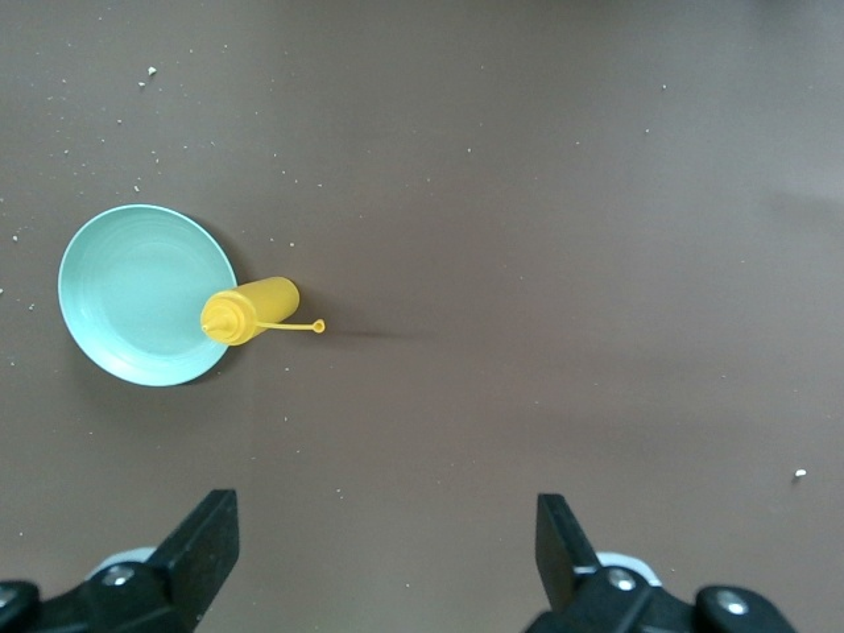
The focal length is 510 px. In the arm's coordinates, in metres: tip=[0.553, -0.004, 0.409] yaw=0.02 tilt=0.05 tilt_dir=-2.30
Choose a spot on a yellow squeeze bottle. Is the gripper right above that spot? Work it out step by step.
Yellow squeeze bottle: pixel (239, 313)
Spot straight below the gripper: (424, 316)
Error right in the picture ≈ -0.151 m
Error up in the picture ≈ 0.025 m
Picture right, in the arm's axes = (cos(yaw), sin(yaw)) = (cos(0.02), sin(0.02)) = (1.000, 0.020)
Picture up, in the arm's axes = (-sin(yaw), cos(yaw)) = (-0.020, 1.000)
Move = error right * picture right + error up * picture up = -0.151 * (1.000, 0.020) + 0.025 * (-0.020, 1.000) = (-0.151, 0.022) m
Goal = tip + move = (0.553, -0.004) + (-0.151, 0.022) = (0.402, 0.018) m
Length of the move = sqrt((-0.151)^2 + 0.022^2) = 0.153 m
Lined up (within 0.02 m)? 0.153 >= 0.02, so no
